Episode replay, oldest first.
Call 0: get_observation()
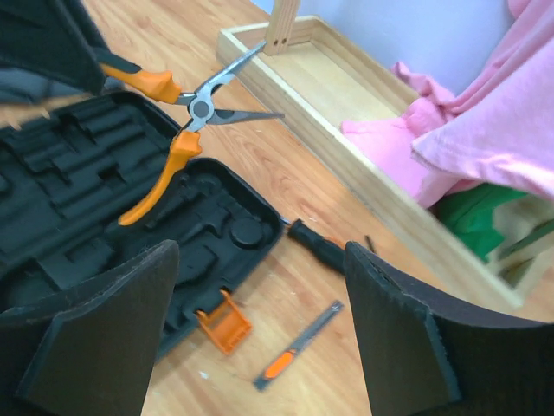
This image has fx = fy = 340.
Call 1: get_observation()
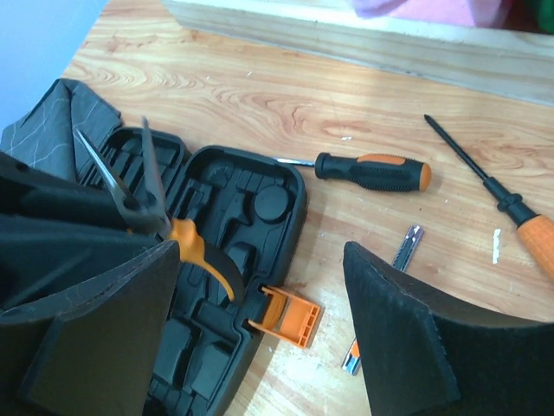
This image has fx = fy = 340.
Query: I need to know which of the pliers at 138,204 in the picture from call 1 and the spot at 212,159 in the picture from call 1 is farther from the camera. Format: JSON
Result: {"result": "spot at 212,159 in the picture from call 1"}
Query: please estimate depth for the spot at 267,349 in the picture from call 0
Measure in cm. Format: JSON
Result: {"result_cm": 32.0}
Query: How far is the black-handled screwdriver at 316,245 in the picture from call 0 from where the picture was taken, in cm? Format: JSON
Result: {"result_cm": 37.9}
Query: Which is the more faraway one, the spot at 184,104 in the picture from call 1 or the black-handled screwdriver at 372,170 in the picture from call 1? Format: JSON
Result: {"result": "spot at 184,104 in the picture from call 1"}
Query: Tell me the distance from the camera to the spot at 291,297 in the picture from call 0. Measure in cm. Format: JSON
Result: {"result_cm": 35.7}
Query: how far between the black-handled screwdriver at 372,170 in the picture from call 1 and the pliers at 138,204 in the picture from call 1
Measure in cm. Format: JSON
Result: {"result_cm": 18.2}
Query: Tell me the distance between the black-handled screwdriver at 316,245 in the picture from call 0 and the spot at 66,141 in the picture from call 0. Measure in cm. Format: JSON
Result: {"result_cm": 31.0}
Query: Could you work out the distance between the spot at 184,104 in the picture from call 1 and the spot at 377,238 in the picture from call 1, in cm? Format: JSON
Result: {"result_cm": 30.9}
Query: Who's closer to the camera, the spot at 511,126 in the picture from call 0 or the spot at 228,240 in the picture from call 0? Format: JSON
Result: {"result": "spot at 511,126 in the picture from call 0"}
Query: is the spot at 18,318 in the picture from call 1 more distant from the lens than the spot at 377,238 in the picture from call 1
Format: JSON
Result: {"result": false}
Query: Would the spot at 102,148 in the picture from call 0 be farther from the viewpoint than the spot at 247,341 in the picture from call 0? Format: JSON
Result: {"result": true}
